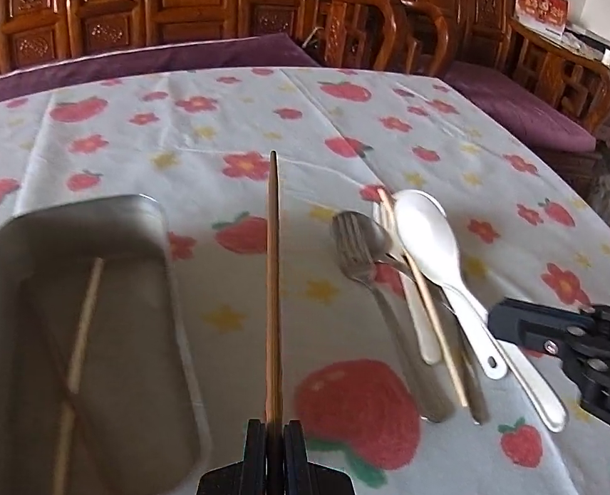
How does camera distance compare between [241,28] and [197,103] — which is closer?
[197,103]

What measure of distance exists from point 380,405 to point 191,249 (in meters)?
0.182

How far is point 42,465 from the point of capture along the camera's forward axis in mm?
186

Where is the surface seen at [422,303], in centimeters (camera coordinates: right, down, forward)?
(8.6, 3.9, 31.2)

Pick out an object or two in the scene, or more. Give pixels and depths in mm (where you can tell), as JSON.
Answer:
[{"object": "brown wooden chopstick", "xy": [273, 297]}, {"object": "pale chopstick", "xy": [80, 354], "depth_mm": 245}, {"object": "metal tray", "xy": [162, 240], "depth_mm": 298}]

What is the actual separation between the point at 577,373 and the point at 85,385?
258mm

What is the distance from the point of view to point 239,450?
0.714ft

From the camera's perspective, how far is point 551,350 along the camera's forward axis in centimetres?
16.8

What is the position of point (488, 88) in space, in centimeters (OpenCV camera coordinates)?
(52.7, -47.6, 113.6)

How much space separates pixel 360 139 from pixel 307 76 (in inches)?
8.66

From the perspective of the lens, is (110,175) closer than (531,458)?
No

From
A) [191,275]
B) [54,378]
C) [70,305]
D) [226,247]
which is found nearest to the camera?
[54,378]

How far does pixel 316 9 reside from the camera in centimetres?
111.4

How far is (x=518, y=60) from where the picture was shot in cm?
142.5

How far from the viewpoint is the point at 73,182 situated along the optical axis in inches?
15.08

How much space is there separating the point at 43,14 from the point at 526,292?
51.82 inches

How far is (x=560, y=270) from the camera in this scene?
15.39 inches

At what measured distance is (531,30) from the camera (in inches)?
52.97
